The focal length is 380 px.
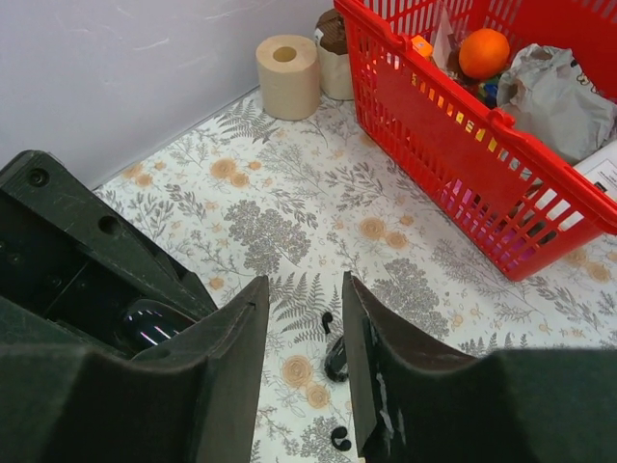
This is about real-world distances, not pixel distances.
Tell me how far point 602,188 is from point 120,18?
69.1 centimetres

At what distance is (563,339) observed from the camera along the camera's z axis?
1.606ft

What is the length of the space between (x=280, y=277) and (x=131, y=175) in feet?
1.119

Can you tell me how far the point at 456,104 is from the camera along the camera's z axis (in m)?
0.399

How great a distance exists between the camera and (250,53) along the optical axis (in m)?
0.744

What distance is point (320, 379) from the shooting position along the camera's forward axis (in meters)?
0.487

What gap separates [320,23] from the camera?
0.645 metres

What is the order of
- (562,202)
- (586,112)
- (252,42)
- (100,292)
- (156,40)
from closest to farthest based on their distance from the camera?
(100,292)
(562,202)
(586,112)
(156,40)
(252,42)

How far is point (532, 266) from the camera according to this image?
0.464 metres

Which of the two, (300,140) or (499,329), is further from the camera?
(300,140)

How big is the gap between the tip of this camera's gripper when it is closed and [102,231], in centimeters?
9.1

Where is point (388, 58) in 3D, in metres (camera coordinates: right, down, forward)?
(0.100, -0.225, 0.478)

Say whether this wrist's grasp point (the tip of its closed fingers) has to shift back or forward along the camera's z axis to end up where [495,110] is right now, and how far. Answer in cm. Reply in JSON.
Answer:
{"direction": "forward", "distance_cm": 20.7}

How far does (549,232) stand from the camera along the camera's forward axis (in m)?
0.410

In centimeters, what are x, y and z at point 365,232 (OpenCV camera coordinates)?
(8.8, -0.4, 58.3)

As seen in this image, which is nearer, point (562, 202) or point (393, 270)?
point (562, 202)

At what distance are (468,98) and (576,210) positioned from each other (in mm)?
150

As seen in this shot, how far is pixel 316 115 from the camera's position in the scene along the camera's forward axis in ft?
2.325

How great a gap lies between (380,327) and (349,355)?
0.041m

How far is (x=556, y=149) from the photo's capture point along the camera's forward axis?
19.85 inches

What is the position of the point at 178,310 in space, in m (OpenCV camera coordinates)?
(-0.052, 0.030, 0.152)

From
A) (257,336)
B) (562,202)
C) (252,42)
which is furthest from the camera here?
(252,42)

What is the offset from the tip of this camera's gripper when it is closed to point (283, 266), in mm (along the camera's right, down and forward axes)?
(-36, 27, 417)

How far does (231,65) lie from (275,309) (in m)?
0.490

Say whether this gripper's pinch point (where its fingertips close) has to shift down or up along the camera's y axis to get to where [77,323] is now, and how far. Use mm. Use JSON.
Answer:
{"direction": "down", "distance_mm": 23}

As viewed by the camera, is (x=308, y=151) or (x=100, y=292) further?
(x=308, y=151)

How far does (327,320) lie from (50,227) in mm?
398
